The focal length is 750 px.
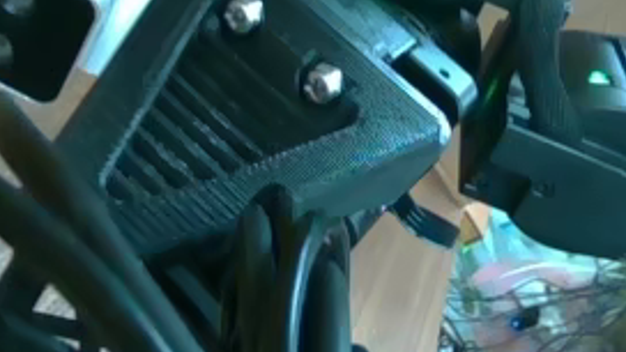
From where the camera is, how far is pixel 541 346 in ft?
8.341

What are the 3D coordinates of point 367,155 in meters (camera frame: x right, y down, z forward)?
(0.010, -0.004, 0.137)

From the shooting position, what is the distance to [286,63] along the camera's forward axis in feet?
0.472

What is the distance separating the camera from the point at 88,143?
0.406ft

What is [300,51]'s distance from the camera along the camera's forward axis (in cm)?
14.4

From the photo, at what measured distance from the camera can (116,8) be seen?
0.187 m

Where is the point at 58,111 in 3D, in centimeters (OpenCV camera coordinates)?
(-14.9, -3.8, 43.6)

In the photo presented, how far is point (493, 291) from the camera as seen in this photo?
2.616m

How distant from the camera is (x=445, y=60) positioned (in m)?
0.166

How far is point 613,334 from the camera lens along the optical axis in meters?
2.393

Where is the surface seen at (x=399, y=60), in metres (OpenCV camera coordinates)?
(0.018, -0.024, 0.155)

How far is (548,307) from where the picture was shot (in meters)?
2.528
